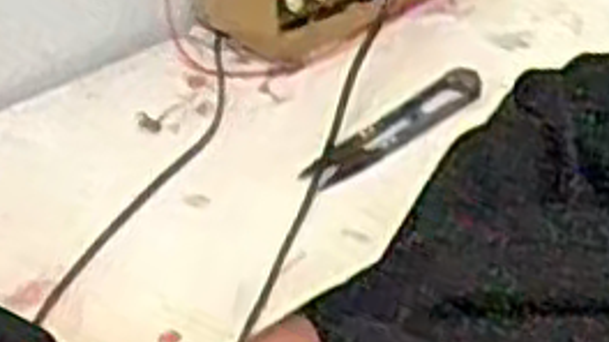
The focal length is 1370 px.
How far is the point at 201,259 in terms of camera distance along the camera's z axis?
0.61 metres

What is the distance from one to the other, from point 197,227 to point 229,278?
0.137 feet

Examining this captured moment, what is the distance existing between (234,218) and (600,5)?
10.45 inches

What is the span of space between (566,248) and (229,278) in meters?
0.17

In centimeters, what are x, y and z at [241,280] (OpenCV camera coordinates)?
(-2.7, 4.7, 59.6)

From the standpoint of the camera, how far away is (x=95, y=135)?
69.1 cm

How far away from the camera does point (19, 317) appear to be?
0.58 metres

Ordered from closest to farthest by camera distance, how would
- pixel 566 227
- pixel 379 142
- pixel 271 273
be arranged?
pixel 566 227
pixel 271 273
pixel 379 142

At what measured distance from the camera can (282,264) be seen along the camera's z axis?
1.977 ft

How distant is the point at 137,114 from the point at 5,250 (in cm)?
11.5

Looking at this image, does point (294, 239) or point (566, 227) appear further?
point (294, 239)

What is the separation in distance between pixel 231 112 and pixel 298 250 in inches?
4.53

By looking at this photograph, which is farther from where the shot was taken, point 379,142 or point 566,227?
point 379,142

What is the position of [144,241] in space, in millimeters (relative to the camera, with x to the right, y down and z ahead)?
(-72, 31, 625)

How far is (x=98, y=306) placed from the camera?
0.59 m

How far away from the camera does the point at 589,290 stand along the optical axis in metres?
0.46

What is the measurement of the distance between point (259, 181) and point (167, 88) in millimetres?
100

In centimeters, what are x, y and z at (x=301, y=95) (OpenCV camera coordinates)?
(-0.2, -3.9, 71.1)

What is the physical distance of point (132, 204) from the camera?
0.65 meters

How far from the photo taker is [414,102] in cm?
68.5

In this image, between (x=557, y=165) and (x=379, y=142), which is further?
(x=379, y=142)

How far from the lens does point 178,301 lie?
591mm

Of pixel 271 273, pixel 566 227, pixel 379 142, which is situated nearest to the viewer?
pixel 566 227
